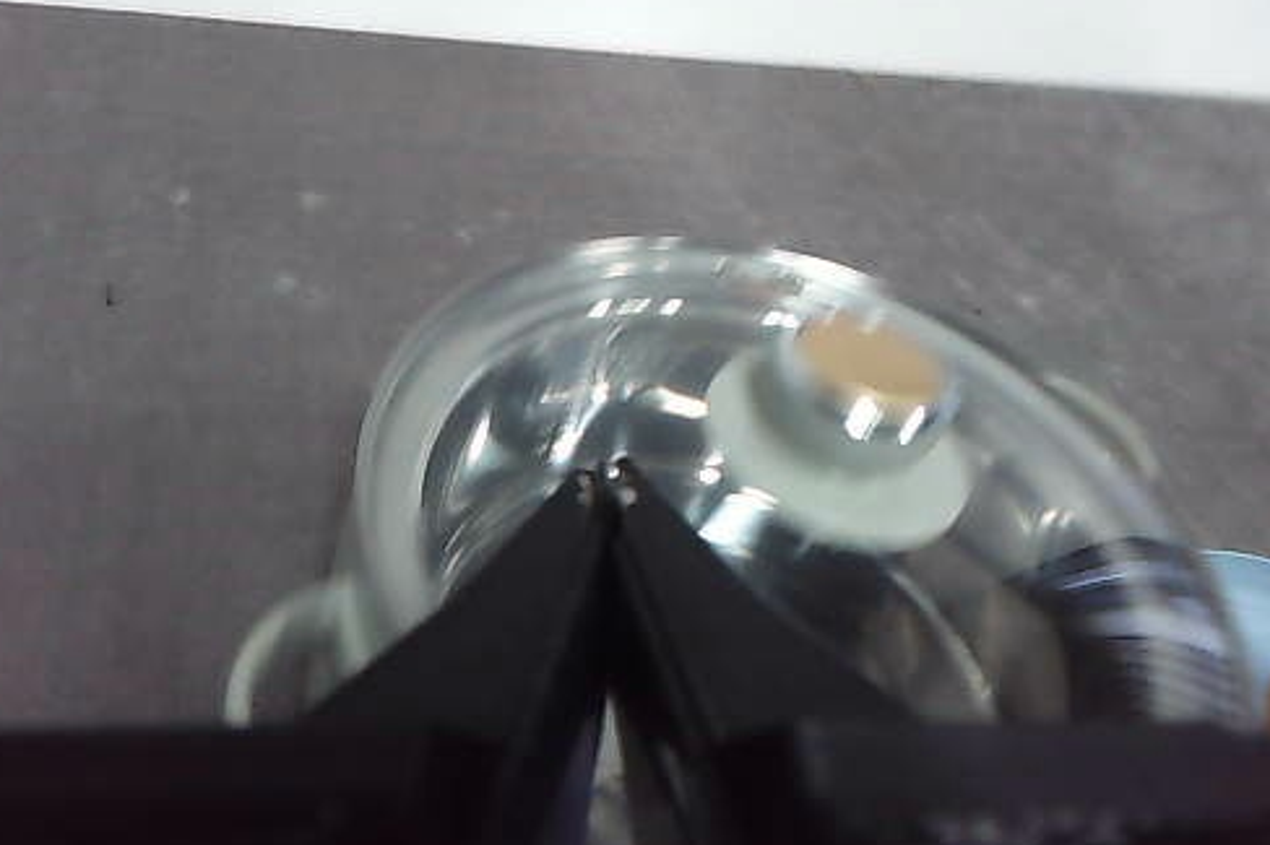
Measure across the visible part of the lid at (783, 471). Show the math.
Physical size ≈ 23.4 cm
Endpoints: (374, 407), (1176, 534)
Apparent size = √((1176 − 374)² + (534 − 407)²) = 812 px
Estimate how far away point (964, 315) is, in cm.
66.7
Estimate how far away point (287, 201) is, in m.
0.62
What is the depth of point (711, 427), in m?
0.30
